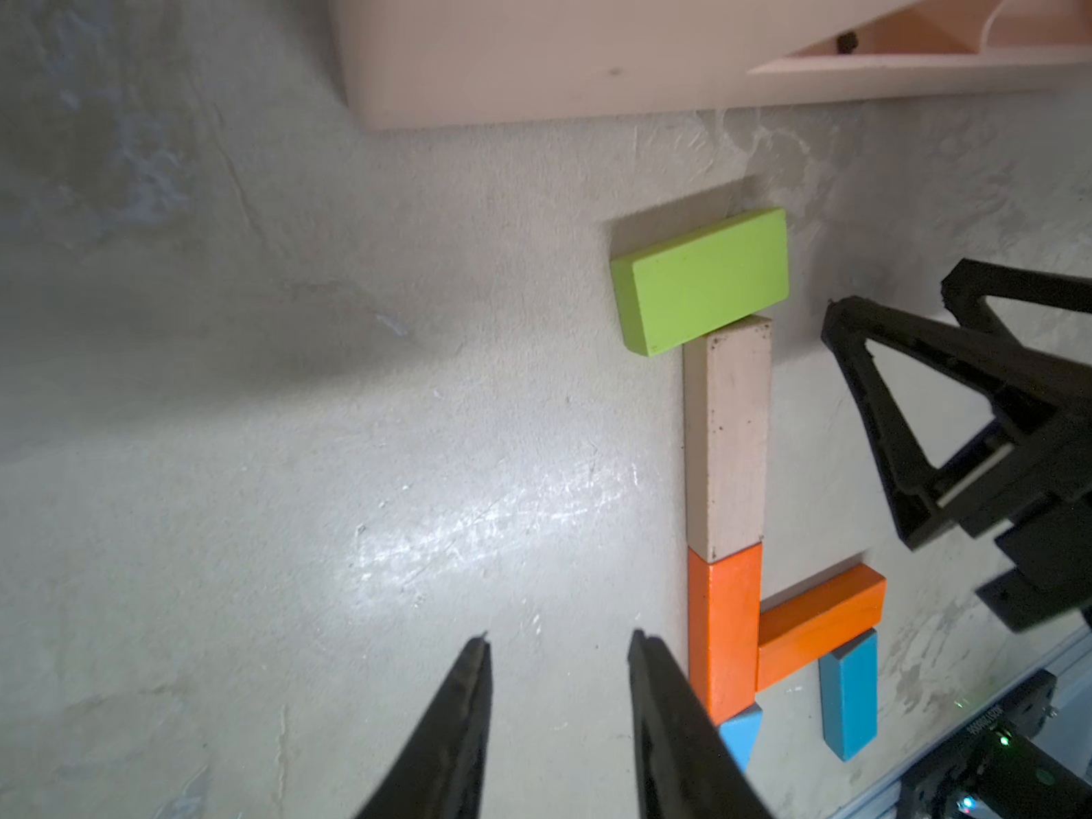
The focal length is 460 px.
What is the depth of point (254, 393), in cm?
11.5
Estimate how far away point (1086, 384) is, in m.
0.12
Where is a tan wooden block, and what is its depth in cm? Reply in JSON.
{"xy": [725, 358], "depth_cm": 15.7}
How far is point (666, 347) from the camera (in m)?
0.14
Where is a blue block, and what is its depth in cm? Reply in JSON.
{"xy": [849, 667], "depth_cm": 25.4}
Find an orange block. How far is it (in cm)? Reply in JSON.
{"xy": [831, 613], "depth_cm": 23.4}
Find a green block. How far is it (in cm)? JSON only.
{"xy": [712, 276], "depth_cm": 14.5}
